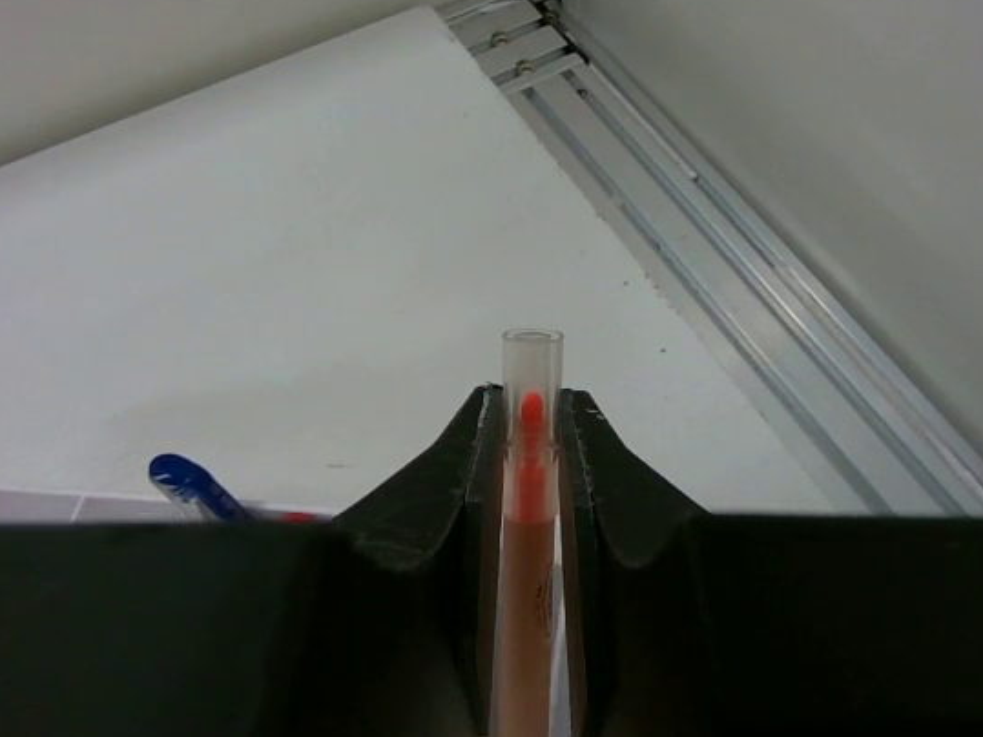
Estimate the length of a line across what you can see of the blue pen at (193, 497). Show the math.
Real size ~ 1.1 cm
Edge pixels: (182, 510), (212, 478)
Size in pixels = sqrt((212 - 182)**2 + (510 - 478)**2) = 44 px
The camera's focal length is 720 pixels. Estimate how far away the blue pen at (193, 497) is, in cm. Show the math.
Distance = focal length * real size / size in pixels = 720 * 1.1 / 44 = 18.0 cm
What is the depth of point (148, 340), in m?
0.336
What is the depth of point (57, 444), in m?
0.311
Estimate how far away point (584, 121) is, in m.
0.438
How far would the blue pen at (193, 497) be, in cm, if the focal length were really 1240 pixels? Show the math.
Distance = focal length * real size / size in pixels = 1240 * 1.1 / 44 = 31.0 cm
